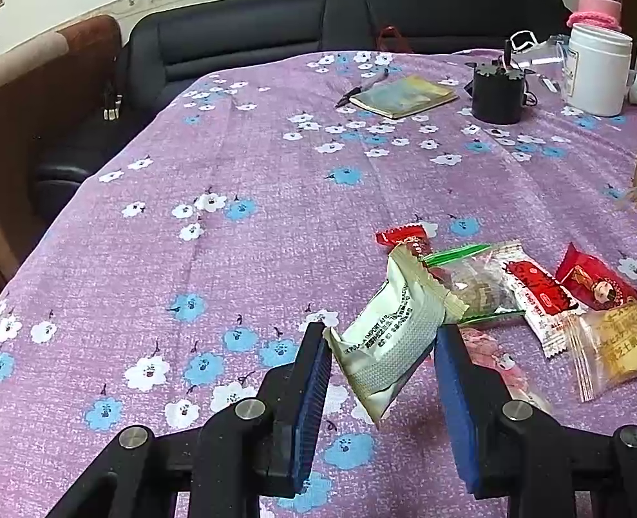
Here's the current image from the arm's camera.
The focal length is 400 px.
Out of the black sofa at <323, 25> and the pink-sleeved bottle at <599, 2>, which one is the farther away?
The black sofa, I'd say.
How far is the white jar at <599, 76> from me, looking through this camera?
About 343 millimetres from the camera.
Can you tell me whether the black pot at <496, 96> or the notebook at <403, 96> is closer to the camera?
Looks like the black pot.
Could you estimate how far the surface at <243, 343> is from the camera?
It's about 206 millimetres away.
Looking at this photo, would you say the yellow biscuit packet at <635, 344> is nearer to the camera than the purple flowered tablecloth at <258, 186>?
Yes
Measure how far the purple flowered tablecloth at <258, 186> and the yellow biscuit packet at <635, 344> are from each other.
Estimated: 282 millimetres.
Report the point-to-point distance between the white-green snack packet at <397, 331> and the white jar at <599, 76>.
About 449 millimetres, straight-line.
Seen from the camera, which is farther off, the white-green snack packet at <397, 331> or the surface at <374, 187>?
The surface at <374, 187> is deeper.
